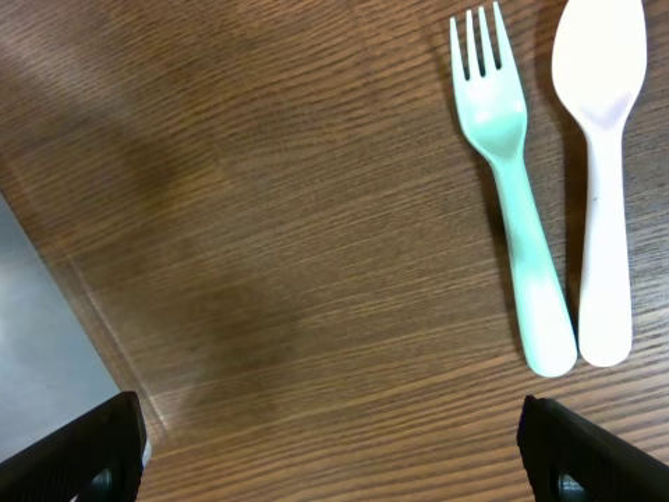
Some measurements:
If I'm looking through this camera, how far away is point (x=109, y=94) (mm)? Answer in a sentence.
I'd estimate 197 millimeters.

I'd like the distance from the camera to point (x=257, y=310). Measure in mm. Answer in a sentence.
The depth is 218 millimeters.

how far apart point (x=651, y=257) and point (x=109, y=94)
Measure in mm. Tell me briefly.
Close to 245 millimeters.

Estimate how far from the lens point (x=325, y=154) is. Measure in mm. Tell me briefly.
194 millimeters, roughly.

Please determine how far apart point (x=443, y=202) and point (x=324, y=204) are. Measure in mm. Answer in a sentence.
It comes to 52 millimeters.

Tell me the distance from the camera to point (x=307, y=89). Measure in mm. Answer in a sentence.
The camera is 187 millimeters from point (x=307, y=89).

Is point (x=324, y=204) more than 90 millimeters from where the picture was taken? Answer yes or no.
Yes.

